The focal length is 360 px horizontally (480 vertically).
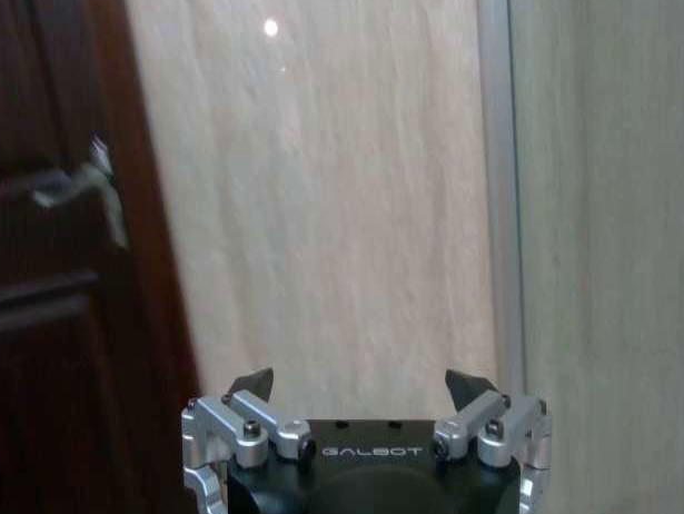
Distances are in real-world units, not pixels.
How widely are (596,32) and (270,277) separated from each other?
57.1 cm

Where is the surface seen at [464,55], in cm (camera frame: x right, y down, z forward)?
(18.4, -22.8, 54.6)

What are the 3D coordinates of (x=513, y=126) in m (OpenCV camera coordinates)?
(0.261, -0.149, 0.552)

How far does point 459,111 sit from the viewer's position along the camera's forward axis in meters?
0.557

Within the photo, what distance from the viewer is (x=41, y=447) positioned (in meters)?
0.663

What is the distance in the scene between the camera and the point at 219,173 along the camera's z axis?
0.553 m

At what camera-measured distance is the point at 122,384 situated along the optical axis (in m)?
0.659

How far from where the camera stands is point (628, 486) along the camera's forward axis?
64.1 cm

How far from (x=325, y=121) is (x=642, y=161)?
491mm

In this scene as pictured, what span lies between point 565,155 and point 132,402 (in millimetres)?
813

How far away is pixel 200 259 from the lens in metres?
0.571

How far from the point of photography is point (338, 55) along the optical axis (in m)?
0.538

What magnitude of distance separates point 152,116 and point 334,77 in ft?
0.888

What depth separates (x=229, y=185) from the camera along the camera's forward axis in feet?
1.824

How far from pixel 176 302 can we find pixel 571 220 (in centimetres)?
64.4

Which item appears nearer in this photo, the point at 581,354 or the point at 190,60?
the point at 190,60

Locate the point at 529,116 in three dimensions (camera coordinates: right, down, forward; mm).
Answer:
(290, -163, 559)

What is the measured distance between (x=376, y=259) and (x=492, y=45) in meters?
0.292

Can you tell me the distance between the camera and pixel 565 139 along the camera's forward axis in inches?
22.52
